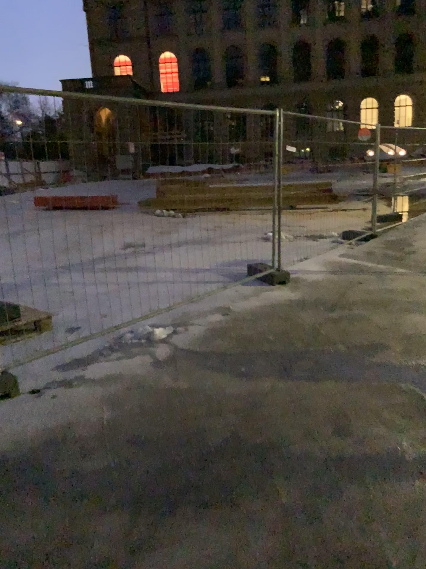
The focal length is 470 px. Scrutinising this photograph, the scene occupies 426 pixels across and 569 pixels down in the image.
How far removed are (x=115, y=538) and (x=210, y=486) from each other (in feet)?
1.60

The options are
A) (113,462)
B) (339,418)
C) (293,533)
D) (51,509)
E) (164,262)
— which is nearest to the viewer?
(293,533)

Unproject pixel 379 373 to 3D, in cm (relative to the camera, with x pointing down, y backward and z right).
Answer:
(66, -327, 116)

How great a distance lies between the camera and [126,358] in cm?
363

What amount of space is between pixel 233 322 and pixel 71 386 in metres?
1.62

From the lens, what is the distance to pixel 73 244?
354cm

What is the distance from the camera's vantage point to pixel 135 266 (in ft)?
13.1

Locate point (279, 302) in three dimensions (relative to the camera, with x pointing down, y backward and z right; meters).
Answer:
(0.24, -4.75, 0.68)

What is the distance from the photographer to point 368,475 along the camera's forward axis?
224cm

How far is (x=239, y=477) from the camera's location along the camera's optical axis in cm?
225

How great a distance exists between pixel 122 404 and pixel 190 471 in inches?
31.7

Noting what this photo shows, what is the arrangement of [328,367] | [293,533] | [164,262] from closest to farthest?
[293,533], [328,367], [164,262]

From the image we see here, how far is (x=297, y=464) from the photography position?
2.34m

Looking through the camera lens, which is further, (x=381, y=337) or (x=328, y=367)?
(x=381, y=337)

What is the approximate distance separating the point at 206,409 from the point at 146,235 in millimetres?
1722

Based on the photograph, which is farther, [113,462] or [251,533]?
[113,462]

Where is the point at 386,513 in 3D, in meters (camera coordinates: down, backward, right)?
(0.99, -2.00, 0.74)

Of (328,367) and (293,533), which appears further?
(328,367)

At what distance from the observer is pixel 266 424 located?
2691 millimetres

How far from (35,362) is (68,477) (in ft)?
4.53

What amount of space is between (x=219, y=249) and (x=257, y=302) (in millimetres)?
658

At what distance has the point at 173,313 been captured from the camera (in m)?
4.49

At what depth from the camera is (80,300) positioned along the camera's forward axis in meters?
3.64
